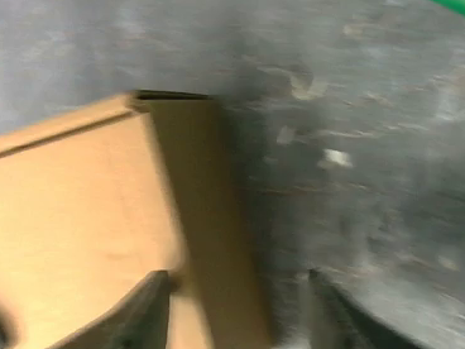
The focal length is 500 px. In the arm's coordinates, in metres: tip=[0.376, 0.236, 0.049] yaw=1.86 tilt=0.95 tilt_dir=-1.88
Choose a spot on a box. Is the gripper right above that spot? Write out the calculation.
Box: at (46, 218)
Going straight down, the gripper lands at: (322, 244)
Gap right in the image ≈ -0.058 m
Gap up in the image ≈ 0.012 m
Image right, in the arm's axes = (cos(yaw), sin(yaw)) = (cos(1.86), sin(1.86)) = (-0.285, 0.958)
Image up, in the arm's axes = (-sin(yaw), cos(yaw)) = (-0.958, -0.285)
Move = gap right × image right + gap up × image up = -0.058 × (-0.285, 0.958) + 0.012 × (-0.958, -0.285) = (0.005, -0.059) m
Target = tip + move = (0.376, 0.236) + (0.005, -0.059) = (0.381, 0.177) m
Distance to move = √(0.005² + (-0.059)²) = 0.059 m
Lined up (within 0.02 m)? 0.059 ≥ 0.02, so no
